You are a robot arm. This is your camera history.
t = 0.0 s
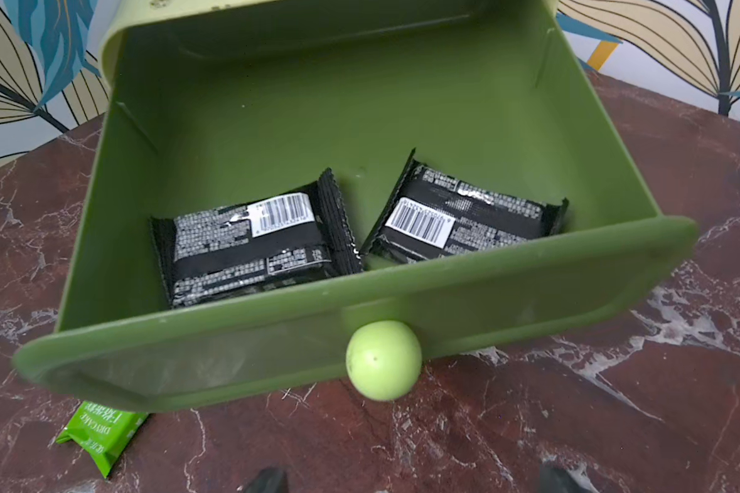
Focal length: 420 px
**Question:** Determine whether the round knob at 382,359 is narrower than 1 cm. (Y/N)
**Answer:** N

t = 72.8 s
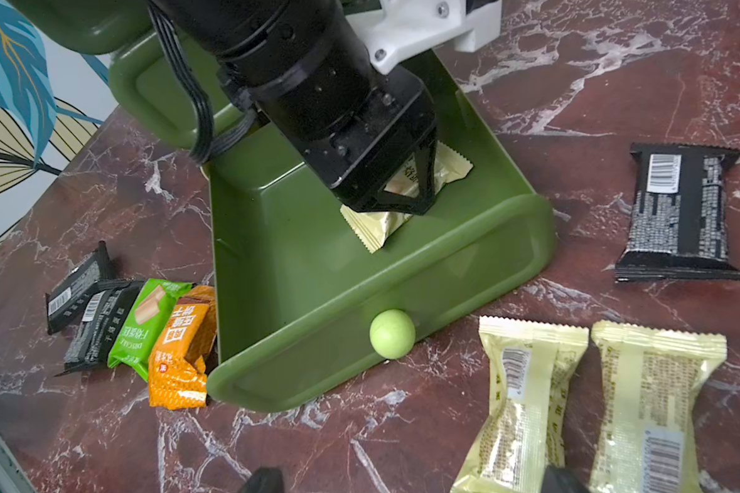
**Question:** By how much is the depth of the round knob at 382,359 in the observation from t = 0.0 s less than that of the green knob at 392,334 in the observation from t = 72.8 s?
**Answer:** 9.2 cm

